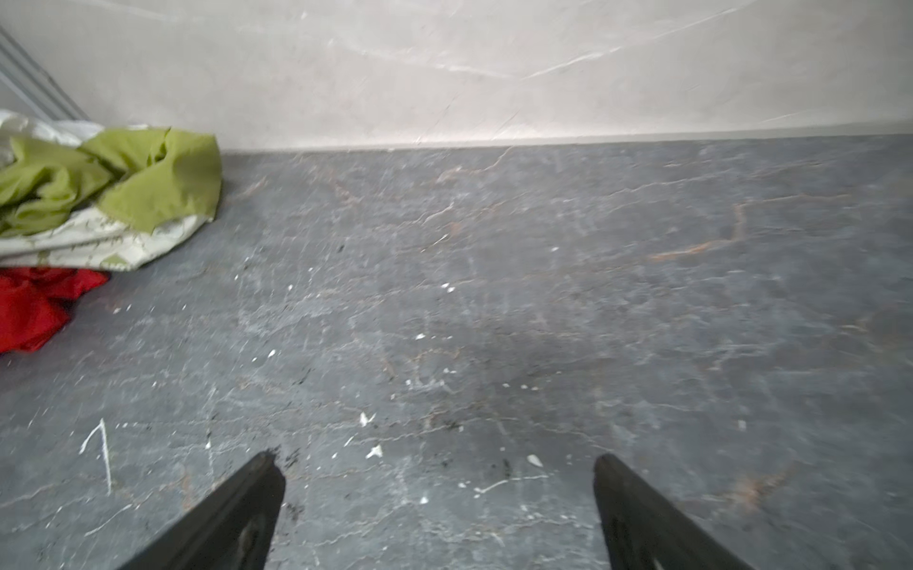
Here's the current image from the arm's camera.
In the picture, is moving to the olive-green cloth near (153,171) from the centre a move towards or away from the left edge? towards
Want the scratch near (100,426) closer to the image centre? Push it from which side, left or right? left
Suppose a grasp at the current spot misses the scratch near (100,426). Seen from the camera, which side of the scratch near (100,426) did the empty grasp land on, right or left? right
